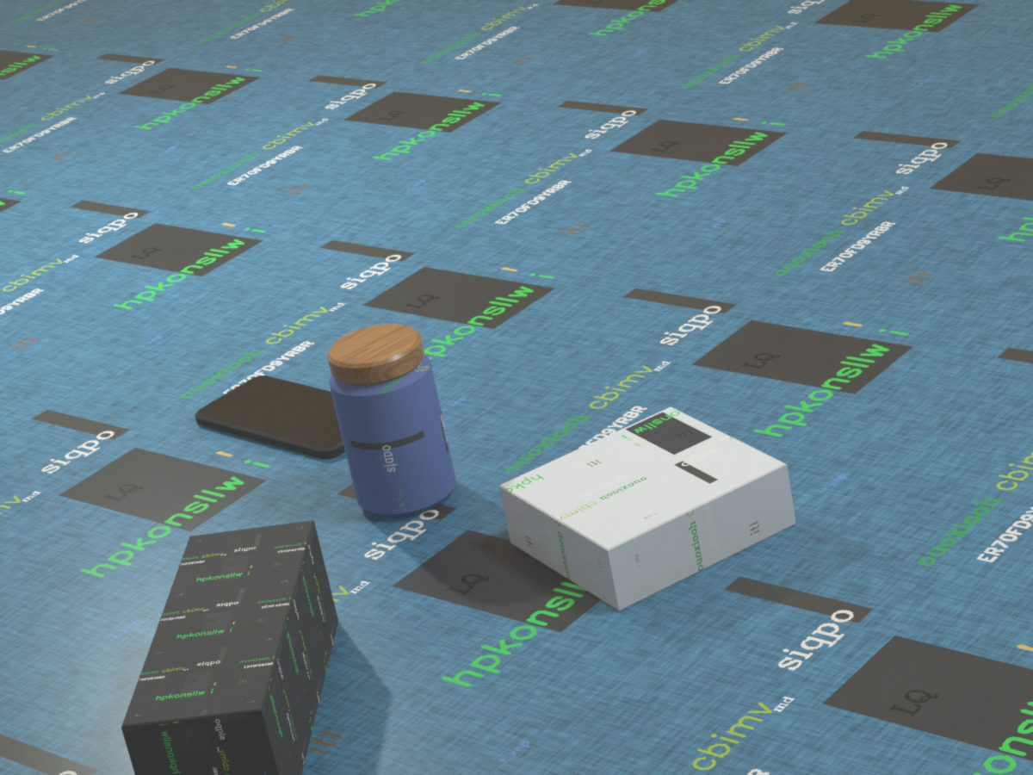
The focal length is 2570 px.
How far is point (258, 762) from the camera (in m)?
1.33
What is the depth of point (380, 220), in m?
2.10
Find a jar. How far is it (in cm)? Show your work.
Location: (391, 420)
Edges: (369, 326), (411, 515)
Size in pixels = √((411 − 369)² + (515 − 326)²) = 194 px
True size ≈ 12.2 cm
Distance = focal length × true size ÷ size in pixels = 2570 × 12.2 ÷ 194 = 161.6 cm
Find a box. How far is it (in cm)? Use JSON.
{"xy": [236, 657], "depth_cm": 136.4}
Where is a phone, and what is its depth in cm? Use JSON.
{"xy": [278, 416], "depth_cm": 177.5}
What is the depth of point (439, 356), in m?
1.84
